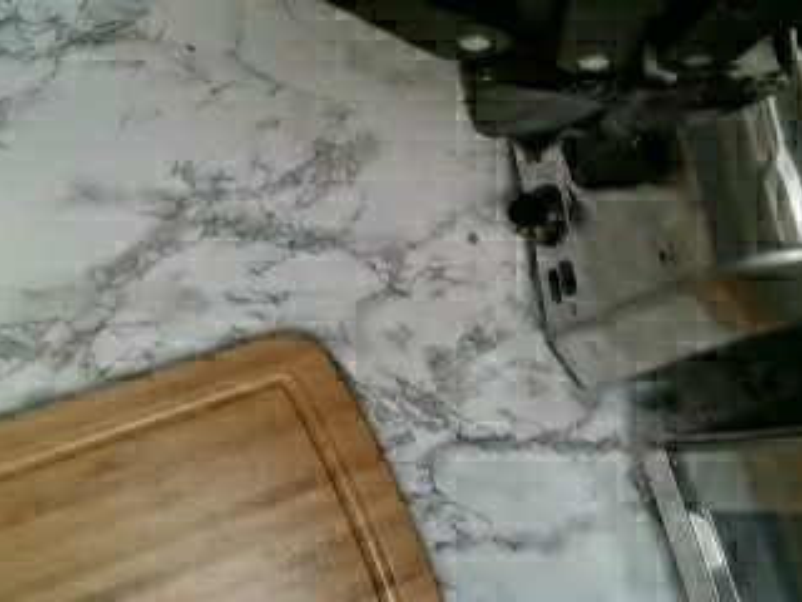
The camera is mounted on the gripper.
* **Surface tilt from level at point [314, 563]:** 2 degrees
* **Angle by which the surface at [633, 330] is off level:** 87 degrees
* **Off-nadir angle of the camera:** 14 degrees
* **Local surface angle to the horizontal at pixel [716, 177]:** 62 degrees
